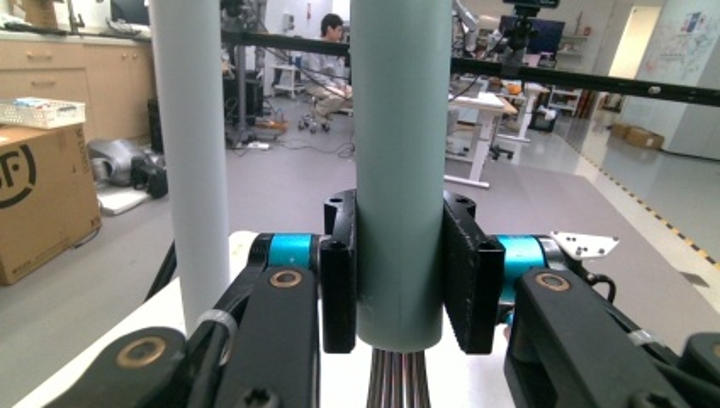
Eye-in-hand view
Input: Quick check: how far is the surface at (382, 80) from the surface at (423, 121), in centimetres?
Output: approx 1.3 cm
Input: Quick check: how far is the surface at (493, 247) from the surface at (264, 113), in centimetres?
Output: approx 466.7 cm
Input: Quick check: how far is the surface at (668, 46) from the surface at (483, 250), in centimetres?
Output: approx 658.0 cm
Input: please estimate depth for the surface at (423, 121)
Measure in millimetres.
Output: Looks like 84 mm.
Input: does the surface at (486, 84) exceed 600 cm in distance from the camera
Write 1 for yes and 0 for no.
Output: 0
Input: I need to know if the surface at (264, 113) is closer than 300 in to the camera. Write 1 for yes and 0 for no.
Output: 1
